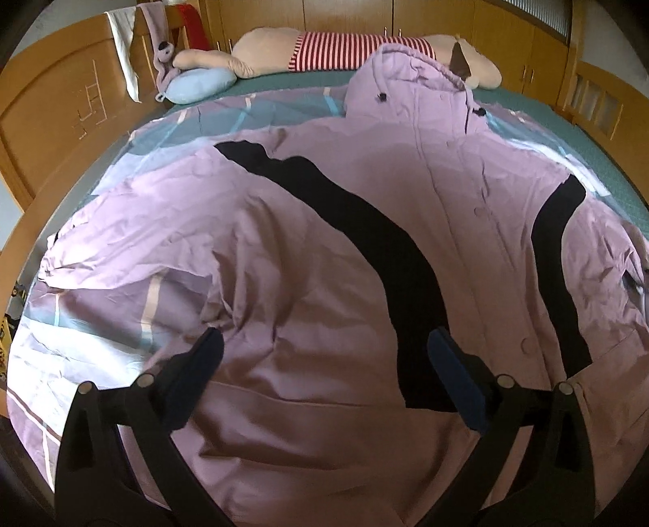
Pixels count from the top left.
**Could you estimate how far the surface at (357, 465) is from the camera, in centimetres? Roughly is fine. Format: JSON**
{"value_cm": 9}

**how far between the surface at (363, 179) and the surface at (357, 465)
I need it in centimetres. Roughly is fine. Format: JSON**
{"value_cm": 25}

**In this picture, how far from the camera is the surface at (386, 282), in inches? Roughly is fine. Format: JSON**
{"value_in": 7}

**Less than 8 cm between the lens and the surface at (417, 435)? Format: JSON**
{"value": false}

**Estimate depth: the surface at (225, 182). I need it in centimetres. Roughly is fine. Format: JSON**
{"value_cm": 24}

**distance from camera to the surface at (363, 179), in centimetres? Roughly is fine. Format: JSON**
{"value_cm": 26}

